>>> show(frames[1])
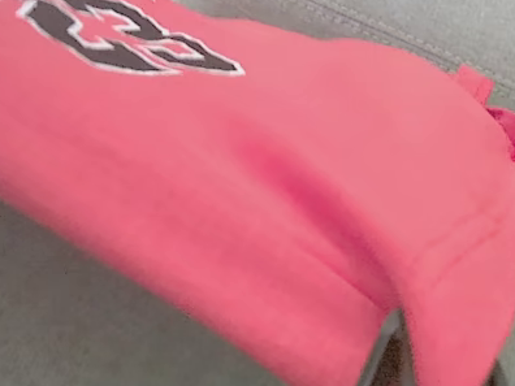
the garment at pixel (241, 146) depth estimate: 16 cm.
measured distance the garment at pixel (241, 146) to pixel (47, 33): 7 cm.
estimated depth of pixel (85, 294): 17 cm.
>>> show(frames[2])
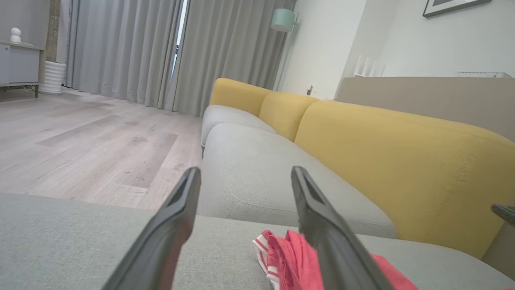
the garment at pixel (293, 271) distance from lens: 25 cm.
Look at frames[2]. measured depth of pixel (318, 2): 265 cm.
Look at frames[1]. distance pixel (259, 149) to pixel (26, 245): 6 cm.
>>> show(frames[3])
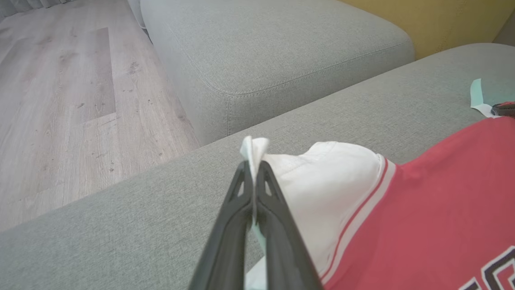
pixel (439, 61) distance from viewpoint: 40 cm.
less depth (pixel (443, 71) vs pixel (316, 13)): Pixel (443, 71).
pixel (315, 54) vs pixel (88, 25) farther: Pixel (88, 25).
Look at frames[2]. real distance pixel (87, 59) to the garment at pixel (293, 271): 383 cm.
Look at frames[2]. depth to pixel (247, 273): 28 cm.
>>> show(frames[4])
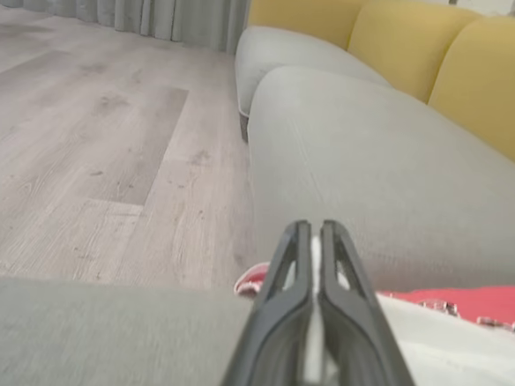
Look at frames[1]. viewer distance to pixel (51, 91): 17 cm.
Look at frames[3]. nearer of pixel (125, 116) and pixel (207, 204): Pixel (207, 204).
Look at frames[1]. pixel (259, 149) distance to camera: 16 cm.
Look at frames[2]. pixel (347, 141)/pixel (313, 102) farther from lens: Pixel (313, 102).
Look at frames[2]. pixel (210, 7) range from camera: 320 cm.
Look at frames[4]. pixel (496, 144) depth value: 107 cm.
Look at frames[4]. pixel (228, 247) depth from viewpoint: 103 cm.
